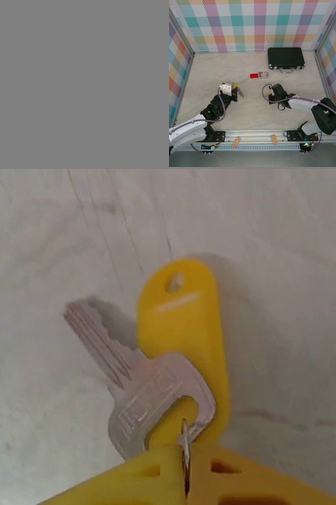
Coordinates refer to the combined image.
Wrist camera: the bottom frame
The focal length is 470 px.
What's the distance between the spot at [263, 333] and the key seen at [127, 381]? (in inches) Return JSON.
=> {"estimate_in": 1.4}
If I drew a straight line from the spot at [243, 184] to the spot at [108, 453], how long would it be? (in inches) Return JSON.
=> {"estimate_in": 3.0}
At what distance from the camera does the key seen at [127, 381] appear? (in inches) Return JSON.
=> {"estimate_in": 4.6}
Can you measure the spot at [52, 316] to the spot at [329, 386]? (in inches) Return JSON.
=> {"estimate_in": 2.9}
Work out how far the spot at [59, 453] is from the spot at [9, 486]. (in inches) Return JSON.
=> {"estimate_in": 0.6}
